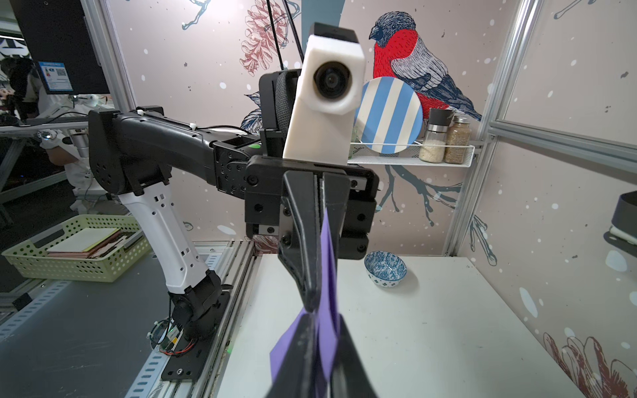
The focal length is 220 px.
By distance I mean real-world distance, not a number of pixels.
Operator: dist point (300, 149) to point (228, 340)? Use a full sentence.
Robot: Measured point to point, point (300, 149) and point (228, 340) are 525 mm apart.
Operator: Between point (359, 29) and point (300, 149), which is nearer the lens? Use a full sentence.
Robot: Of the two, point (300, 149) and point (359, 29), the one nearest the camera is point (300, 149).
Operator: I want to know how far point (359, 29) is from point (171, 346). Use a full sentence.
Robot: The Euclidean distance from point (359, 29) to point (171, 346) measures 819 mm.
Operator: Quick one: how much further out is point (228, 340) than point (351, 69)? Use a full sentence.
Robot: Seen from the camera, point (228, 340) lies further off than point (351, 69) by about 394 mm.
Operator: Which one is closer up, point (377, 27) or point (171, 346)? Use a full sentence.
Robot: Of point (377, 27) and point (171, 346), the camera is closer to point (171, 346).
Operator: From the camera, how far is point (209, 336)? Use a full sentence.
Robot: Point (209, 336) appears at a camera distance of 500 mm.
